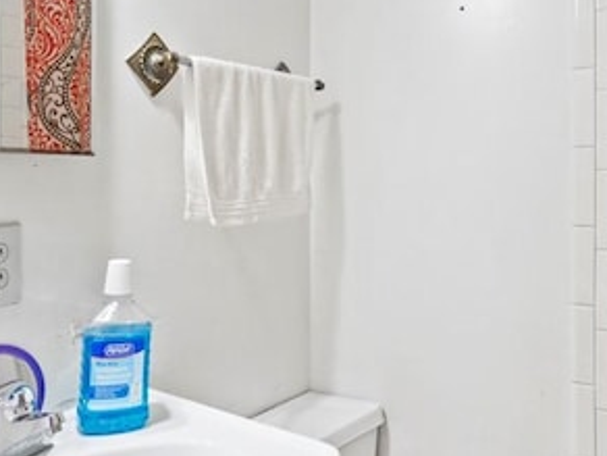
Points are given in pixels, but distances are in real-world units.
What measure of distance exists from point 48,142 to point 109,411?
0.40 m

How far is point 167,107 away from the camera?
1.22 metres

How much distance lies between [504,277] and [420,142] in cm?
32

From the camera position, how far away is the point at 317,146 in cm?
155

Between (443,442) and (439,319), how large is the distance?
0.82 feet

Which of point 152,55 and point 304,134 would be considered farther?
point 304,134

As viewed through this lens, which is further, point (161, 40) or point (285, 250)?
point (285, 250)

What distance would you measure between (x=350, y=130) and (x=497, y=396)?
635 mm

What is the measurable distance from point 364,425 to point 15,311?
73 centimetres

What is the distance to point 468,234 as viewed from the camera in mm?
1350

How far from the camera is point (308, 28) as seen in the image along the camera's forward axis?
154cm

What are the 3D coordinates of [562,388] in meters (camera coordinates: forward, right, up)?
(1.24, 0.48, -0.30)

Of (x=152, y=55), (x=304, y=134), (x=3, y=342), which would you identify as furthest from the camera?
(x=304, y=134)

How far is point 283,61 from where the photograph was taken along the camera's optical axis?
4.81ft

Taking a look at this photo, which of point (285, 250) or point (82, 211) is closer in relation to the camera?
point (82, 211)

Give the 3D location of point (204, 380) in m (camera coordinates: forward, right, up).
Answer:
(1.30, -0.18, -0.28)

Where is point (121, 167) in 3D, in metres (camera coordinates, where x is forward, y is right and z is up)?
(1.16, -0.30, 0.10)

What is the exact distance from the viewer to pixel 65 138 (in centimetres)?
106

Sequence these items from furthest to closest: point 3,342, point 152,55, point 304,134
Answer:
point 304,134 → point 152,55 → point 3,342

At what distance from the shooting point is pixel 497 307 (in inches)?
51.9

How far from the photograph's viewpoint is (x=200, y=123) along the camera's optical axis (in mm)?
1181

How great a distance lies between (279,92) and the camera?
4.39ft

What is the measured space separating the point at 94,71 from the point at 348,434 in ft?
2.68
